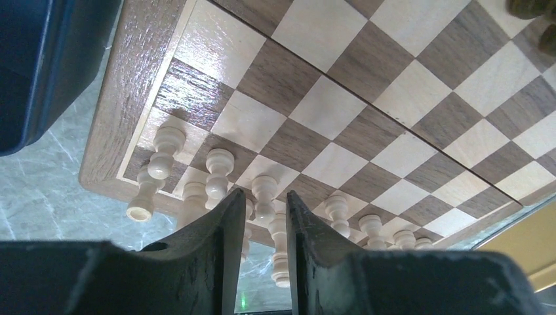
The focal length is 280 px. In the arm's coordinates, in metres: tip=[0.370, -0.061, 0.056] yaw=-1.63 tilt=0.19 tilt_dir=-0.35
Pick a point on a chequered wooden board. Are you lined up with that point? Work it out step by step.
Chequered wooden board: pixel (377, 101)
Where the gripper would land: (265, 161)
Gap right in the picture ~ 0.058 m
Gap up in the picture ~ 0.039 m
Picture right, in the arm's axes = (cos(yaw), sin(yaw)) = (cos(-1.63), sin(-1.63)) = (-0.059, -0.998)
Picture up, in the arm's axes = (-sin(yaw), cos(yaw)) = (0.998, -0.059)
Move = gap right * picture right + gap up * picture up = 0.058 * (-0.059, -0.998) + 0.039 * (0.998, -0.059) = (0.035, -0.060) m
Target = tip + move = (0.370, -0.061) + (0.035, -0.060) = (0.405, -0.121) m
Distance to move = sqrt(0.035**2 + (-0.060)**2) = 0.069 m
Lined up (within 0.02 m)? 0.069 >= 0.02, so no
